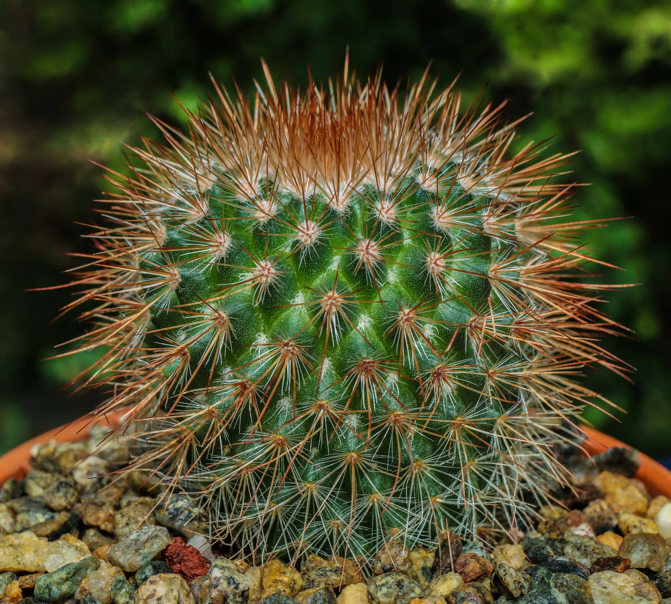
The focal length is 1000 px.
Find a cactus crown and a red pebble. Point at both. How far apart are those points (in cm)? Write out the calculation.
Cactus crown: pixel (343, 314), depth ≈ 11.8 cm
Red pebble: pixel (185, 560), depth ≈ 12.6 cm
Gap across the image ≈ 3.7 cm
Depth gap = 12.6 - 11.8 = 0.8 cm
Straight-line distance = sqrt(gap across the image^2 + depth gap^2) = sqrt(3.7^2 + 0.8^2) = 3.8 cm
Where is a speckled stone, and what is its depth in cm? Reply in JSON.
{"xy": [139, 548], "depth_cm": 12.7}
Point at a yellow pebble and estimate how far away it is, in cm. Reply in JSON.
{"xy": [621, 493], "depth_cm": 14.5}
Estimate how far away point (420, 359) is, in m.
0.12
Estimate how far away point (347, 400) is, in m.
0.12
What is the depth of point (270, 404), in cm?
12.2
